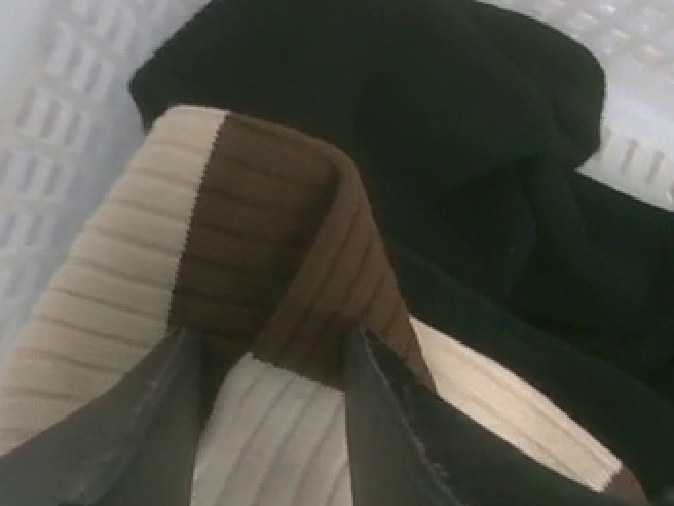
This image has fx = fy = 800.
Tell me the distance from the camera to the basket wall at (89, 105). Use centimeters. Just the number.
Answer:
14.9
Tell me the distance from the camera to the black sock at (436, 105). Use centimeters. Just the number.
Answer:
18.9
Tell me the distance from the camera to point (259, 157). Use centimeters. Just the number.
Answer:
13.7
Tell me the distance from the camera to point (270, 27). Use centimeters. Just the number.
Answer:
17.7
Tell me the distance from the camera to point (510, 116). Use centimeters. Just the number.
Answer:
19.4
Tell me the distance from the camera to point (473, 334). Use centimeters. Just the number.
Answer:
17.2
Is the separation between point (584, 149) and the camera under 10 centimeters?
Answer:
No
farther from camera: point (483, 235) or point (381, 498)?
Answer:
point (483, 235)
